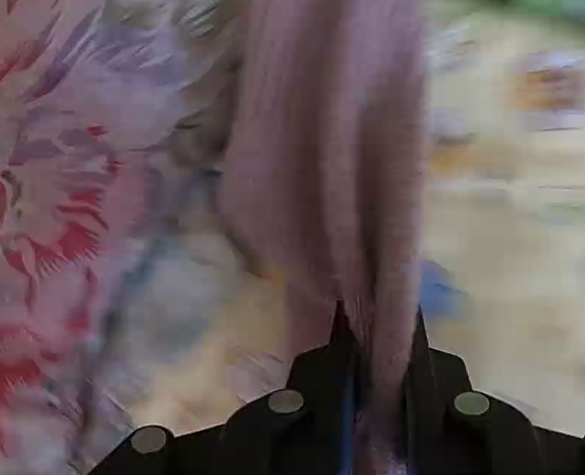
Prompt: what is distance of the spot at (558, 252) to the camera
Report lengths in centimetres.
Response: I'd estimate 14.8 centimetres.

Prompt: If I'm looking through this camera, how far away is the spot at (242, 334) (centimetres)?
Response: It's about 14.9 centimetres away.

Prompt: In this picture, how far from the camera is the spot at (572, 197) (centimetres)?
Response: 14.6 centimetres.

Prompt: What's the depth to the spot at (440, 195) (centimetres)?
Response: 16.7 centimetres from the camera.

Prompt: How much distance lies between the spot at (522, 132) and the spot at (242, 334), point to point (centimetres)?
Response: ~12.9 centimetres

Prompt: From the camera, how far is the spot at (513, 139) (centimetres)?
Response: 15.7 centimetres.

